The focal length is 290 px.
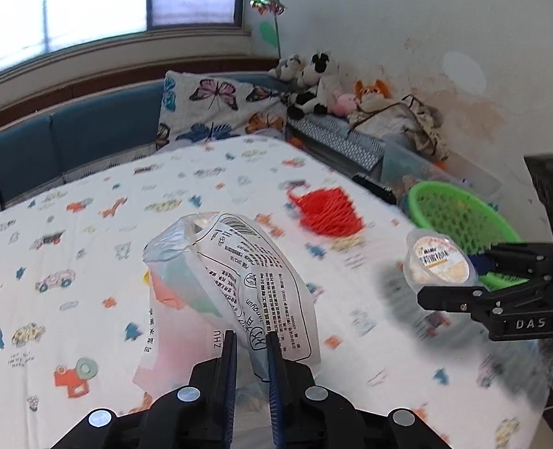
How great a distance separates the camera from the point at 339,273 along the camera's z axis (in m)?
0.295

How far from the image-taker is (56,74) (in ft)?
3.843

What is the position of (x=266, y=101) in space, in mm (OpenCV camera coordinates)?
(-36, -569, 1243)

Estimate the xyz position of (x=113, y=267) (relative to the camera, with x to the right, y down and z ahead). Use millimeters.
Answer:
(-173, 42, 269)

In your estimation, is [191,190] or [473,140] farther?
[473,140]

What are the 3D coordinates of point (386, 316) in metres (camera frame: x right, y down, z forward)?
(0.109, 0.086, 0.254)

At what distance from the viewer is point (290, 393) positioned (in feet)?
0.228

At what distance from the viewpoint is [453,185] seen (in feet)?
2.410

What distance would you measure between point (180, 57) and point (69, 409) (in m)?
1.998

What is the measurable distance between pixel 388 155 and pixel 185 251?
95.7 centimetres

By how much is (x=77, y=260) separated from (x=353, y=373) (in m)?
0.312

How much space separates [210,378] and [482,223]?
61.0cm

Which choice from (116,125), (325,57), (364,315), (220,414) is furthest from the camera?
(325,57)

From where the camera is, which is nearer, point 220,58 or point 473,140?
point 473,140

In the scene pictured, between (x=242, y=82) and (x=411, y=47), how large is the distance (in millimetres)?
795

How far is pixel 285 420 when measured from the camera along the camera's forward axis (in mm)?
61

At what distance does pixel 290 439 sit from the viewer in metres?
0.055

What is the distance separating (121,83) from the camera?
1164 mm

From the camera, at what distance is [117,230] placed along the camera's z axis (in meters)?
0.320

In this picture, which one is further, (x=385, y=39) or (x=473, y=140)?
(x=385, y=39)

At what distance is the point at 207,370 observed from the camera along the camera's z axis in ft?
0.276

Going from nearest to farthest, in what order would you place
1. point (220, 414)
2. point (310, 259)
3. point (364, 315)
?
point (220, 414) < point (364, 315) < point (310, 259)

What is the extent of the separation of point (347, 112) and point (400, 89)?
0.889ft
